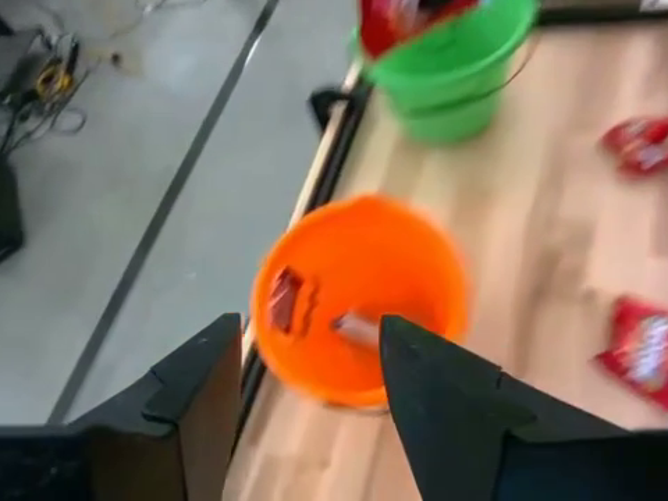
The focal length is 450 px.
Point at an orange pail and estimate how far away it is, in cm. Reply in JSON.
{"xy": [358, 298], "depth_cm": 46.8}
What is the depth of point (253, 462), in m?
0.460
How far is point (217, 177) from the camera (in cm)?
185.7
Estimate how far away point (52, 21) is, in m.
2.921
